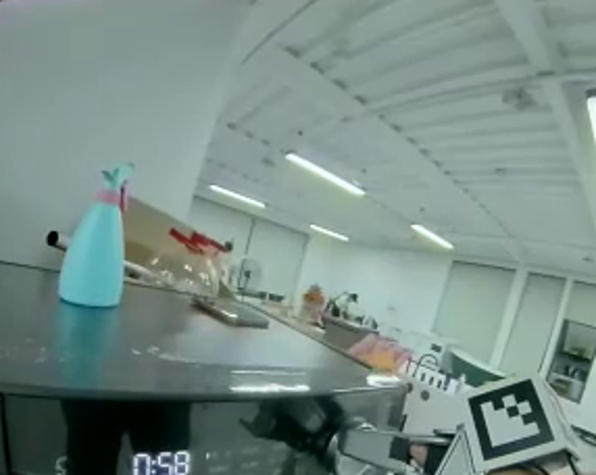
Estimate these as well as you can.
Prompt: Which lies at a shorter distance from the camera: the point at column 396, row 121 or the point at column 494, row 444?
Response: the point at column 494, row 444

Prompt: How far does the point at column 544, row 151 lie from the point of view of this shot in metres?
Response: around 2.37 m

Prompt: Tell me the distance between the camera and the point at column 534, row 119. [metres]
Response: around 2.12 m

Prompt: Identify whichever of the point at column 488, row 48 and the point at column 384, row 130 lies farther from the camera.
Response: the point at column 384, row 130

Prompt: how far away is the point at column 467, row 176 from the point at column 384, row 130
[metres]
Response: around 1.21 m

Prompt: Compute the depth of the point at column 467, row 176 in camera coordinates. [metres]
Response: around 3.53 m

